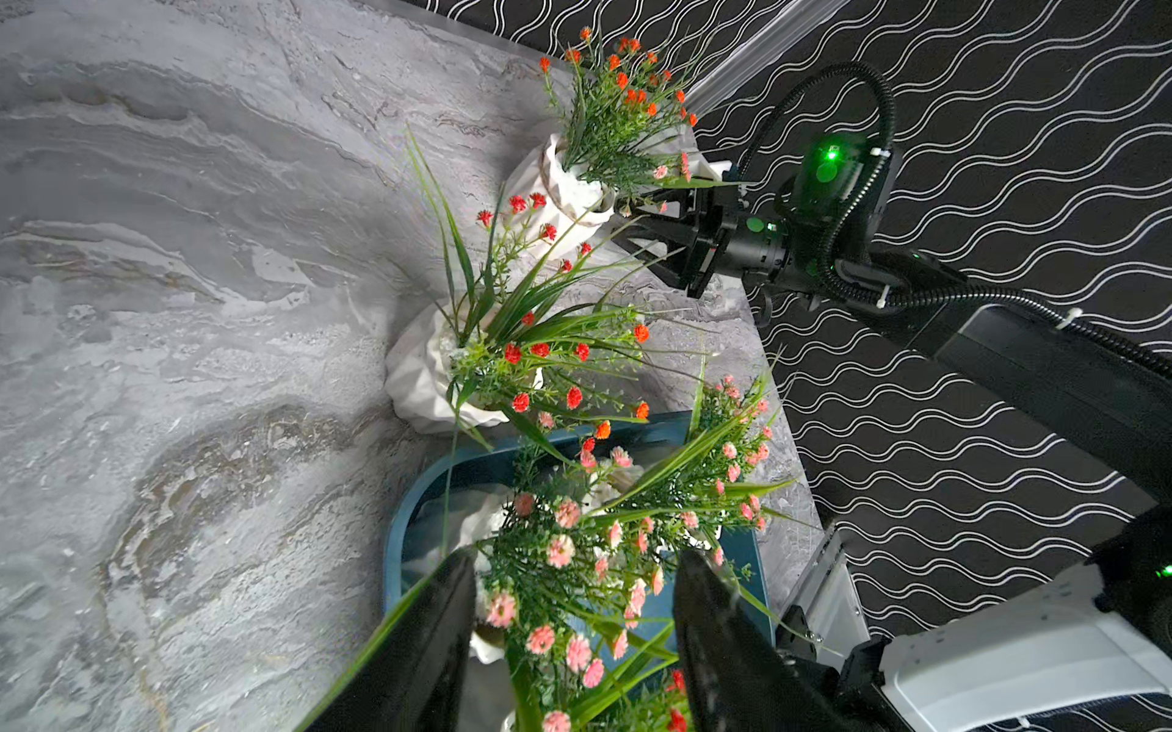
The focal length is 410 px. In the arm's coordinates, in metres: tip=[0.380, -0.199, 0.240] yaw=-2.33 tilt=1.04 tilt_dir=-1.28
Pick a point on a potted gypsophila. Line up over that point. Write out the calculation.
Potted gypsophila: pixel (596, 163)
Where the gripper would land: (381, 551)
Error right in the image ≈ 0.115 m
Error up in the image ≈ 0.276 m
Image right, in the arm's axes = (cos(yaw), sin(yaw)) = (cos(-2.33), sin(-2.33)) = (-0.688, -0.725)
Image up, in the arm's axes = (-sin(yaw), cos(yaw)) = (0.725, -0.688)
Move = error right × image right + error up × image up = 0.115 × (-0.688, -0.725) + 0.276 × (0.725, -0.688) = (0.121, -0.273) m
Target = tip + move = (0.380, -0.199) + (0.121, -0.273) = (0.501, -0.472) m
Length of the move = √(0.121² + (-0.273)²) = 0.299 m
Already lined up (within 0.02 m)? 0.299 ≥ 0.02, so no
